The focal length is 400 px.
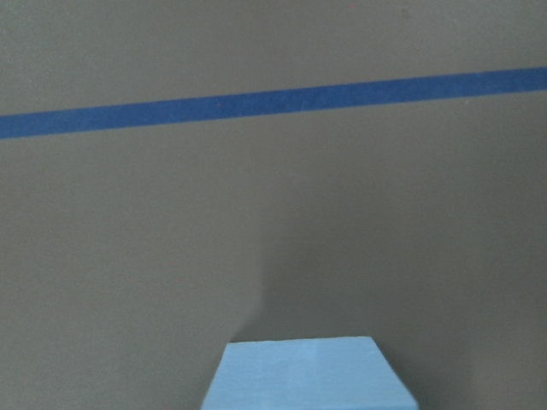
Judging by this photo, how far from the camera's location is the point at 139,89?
17.2 cm

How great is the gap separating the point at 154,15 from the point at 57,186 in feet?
0.280

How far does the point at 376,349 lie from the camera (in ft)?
0.504

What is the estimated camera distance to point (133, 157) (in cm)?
17.2

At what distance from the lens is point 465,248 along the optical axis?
0.168m

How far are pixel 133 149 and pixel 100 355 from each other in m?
0.091

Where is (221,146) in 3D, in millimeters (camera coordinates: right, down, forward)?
(-22, -26, 171)

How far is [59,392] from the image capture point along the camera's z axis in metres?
0.172

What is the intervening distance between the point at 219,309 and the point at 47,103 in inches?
4.61

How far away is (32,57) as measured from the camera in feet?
0.568

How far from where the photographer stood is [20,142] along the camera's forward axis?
0.173 meters

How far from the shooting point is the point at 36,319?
173mm

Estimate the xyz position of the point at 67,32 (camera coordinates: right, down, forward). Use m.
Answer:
(-0.090, -0.076, 0.173)

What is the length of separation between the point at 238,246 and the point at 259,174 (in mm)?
32

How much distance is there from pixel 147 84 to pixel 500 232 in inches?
6.45

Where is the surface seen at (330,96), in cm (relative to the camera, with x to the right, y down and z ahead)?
(2.4, -4.7, 17.0)

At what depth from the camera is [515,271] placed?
0.550 feet
